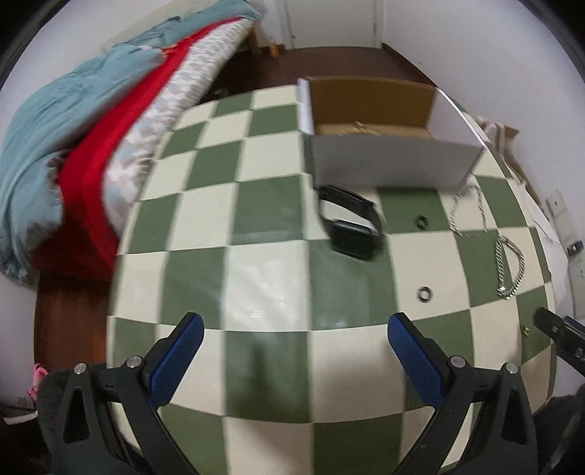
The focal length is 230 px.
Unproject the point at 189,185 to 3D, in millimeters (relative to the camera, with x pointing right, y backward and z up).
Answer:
(-134, -258, 81)

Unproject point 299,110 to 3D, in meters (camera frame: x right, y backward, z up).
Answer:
(0.007, -0.295, 0.210)

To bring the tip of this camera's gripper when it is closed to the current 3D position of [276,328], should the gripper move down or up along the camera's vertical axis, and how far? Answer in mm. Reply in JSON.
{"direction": "down", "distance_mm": 31}

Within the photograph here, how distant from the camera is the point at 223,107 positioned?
1.082ft

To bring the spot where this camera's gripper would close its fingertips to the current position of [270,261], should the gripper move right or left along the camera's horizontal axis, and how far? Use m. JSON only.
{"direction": "left", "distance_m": 0.022}

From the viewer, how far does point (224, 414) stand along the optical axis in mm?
150

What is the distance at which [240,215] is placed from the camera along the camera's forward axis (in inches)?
8.94

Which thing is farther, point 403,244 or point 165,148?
point 165,148

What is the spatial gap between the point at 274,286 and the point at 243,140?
0.21m

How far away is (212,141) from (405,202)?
0.895 feet

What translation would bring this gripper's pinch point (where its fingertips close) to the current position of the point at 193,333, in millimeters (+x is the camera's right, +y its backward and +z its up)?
(-48, 37, -6)

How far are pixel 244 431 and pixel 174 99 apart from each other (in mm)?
638

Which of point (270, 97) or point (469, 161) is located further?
point (270, 97)

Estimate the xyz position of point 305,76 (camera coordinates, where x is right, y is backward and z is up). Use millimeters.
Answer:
(72, -1190, 1166)

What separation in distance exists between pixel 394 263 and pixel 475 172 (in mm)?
197

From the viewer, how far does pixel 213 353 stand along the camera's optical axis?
0.17 m

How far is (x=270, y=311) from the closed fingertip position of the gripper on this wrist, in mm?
60

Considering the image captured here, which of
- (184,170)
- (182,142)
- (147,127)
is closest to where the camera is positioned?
(184,170)

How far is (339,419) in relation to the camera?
0.14 meters

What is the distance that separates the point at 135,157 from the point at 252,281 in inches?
13.42

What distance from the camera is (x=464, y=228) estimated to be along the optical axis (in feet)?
0.62

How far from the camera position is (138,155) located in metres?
0.32

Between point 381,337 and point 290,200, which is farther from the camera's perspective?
point 290,200

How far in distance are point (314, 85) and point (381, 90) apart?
0.09 metres

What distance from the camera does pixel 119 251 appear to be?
23.3 cm

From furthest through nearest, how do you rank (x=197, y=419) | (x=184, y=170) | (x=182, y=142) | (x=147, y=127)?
(x=147, y=127) → (x=182, y=142) → (x=184, y=170) → (x=197, y=419)

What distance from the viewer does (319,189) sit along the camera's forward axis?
0.21 m
